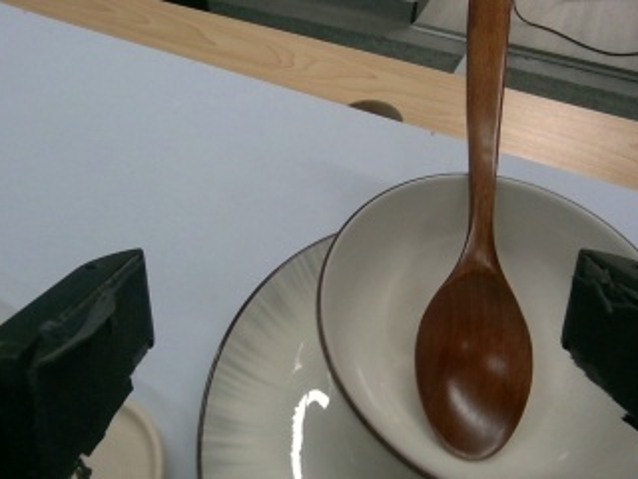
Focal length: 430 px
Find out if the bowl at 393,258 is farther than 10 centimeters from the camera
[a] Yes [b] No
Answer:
a
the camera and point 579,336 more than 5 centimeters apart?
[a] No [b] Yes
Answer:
b
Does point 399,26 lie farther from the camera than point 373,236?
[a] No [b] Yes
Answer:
b
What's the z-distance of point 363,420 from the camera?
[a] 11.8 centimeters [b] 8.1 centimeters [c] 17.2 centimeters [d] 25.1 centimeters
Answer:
a
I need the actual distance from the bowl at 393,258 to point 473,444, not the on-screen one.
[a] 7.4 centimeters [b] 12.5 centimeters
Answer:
a
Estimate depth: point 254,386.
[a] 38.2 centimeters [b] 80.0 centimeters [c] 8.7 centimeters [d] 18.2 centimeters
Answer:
d
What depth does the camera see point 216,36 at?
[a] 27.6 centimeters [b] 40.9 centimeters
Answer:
b
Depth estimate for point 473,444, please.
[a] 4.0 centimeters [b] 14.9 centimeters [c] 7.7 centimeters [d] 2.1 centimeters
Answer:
b
